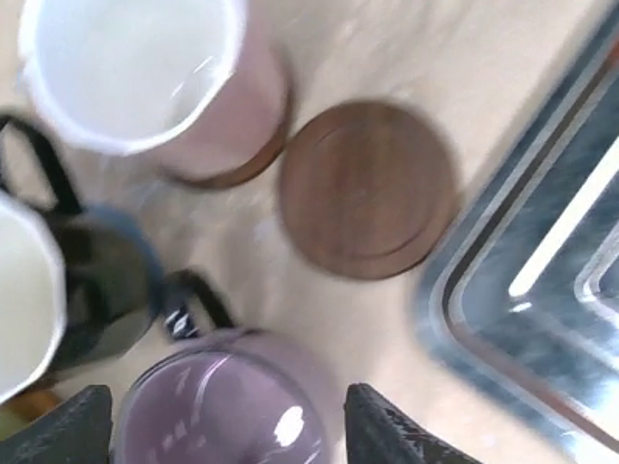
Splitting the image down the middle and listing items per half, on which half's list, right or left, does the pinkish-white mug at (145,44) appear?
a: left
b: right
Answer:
a
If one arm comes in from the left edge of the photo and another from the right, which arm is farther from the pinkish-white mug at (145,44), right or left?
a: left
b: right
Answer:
b
